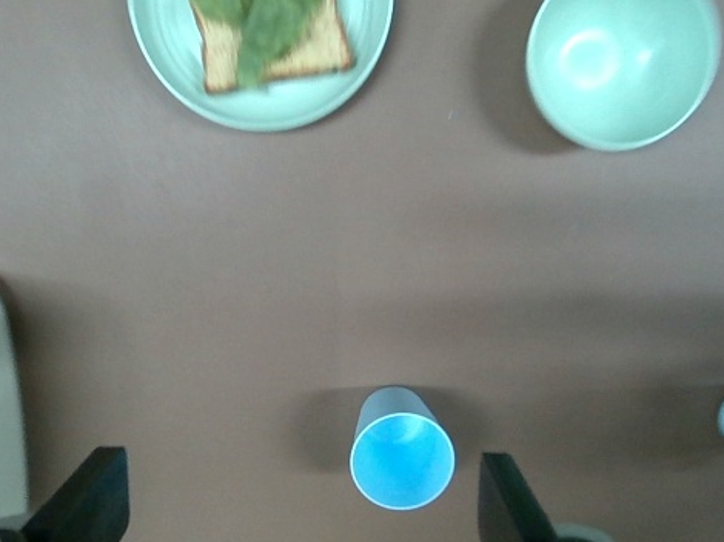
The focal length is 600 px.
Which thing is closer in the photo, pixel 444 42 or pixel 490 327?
pixel 444 42

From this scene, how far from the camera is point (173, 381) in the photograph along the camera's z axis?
20.22 inches

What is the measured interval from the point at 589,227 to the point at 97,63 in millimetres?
423

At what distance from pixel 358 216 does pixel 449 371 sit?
0.16 meters

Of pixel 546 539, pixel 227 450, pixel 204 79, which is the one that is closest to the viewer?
pixel 546 539

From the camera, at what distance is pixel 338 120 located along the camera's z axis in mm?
480

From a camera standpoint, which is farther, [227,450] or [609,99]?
[227,450]

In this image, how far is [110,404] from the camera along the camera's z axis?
0.52m

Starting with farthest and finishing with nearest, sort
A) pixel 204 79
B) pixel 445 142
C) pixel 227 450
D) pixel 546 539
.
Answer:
pixel 227 450, pixel 445 142, pixel 204 79, pixel 546 539

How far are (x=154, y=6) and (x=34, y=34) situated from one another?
0.10 m

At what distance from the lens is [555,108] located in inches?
18.33

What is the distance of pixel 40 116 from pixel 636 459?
589mm

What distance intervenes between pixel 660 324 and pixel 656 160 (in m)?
0.14

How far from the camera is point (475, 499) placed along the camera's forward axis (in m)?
0.54

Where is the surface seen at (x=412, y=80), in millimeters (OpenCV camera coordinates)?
(40, -153, 477)

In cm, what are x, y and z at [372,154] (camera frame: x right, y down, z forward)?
(0.8, -9.5, 48.6)

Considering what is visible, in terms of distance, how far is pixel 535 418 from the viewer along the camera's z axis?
0.53m

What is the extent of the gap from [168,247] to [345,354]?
0.17 meters

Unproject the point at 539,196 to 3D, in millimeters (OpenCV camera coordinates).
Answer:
(147, -62, 497)

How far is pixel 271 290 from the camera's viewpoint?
19.79 inches

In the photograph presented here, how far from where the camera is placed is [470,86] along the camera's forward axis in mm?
479

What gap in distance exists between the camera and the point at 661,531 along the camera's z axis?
0.56m
